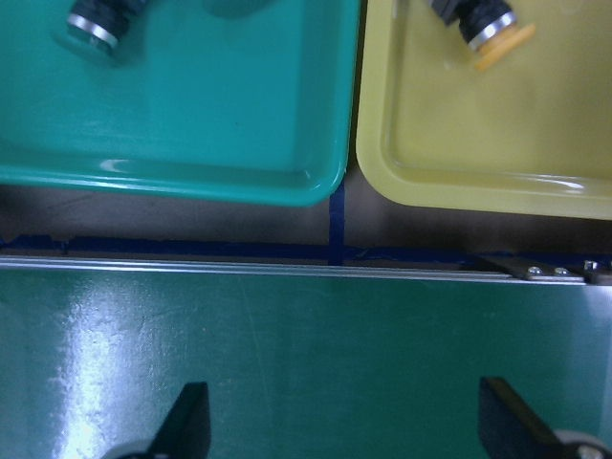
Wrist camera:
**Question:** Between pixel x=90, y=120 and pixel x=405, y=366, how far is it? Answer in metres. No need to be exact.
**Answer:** 0.24 m.

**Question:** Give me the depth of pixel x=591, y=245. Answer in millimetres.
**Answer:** 296 mm.

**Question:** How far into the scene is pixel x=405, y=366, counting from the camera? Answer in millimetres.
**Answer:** 232 mm.

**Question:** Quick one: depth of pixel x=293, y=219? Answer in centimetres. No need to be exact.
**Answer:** 29 cm.

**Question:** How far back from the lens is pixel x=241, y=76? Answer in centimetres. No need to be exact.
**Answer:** 27 cm.

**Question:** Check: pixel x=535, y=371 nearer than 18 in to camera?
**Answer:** Yes.

